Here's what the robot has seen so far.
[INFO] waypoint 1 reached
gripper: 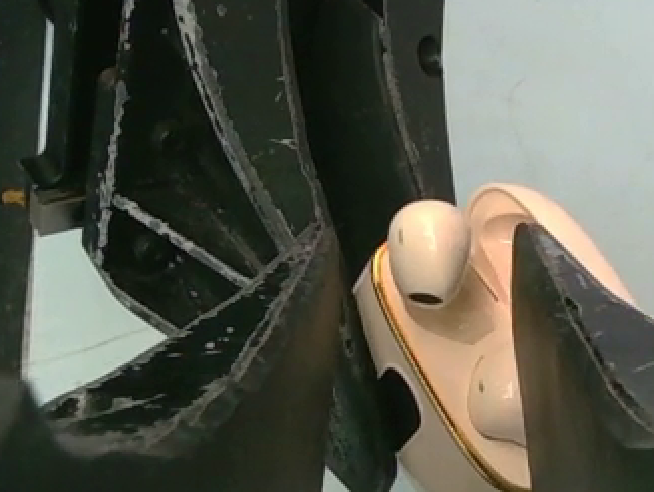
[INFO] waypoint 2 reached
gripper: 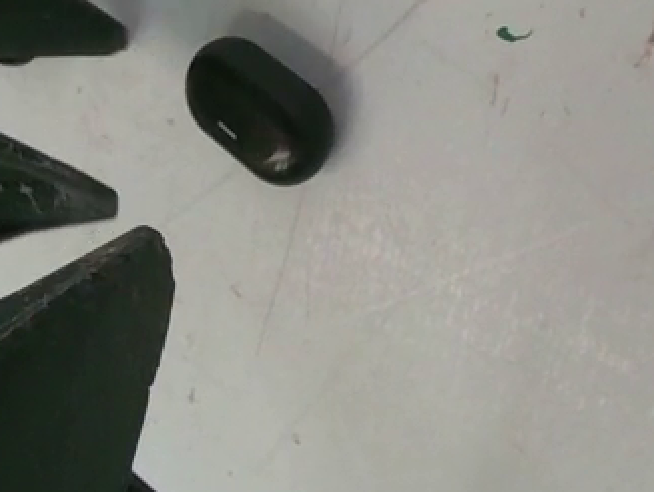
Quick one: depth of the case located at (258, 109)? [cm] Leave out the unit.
30.4
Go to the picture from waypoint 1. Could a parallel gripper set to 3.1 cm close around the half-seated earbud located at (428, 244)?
Yes.
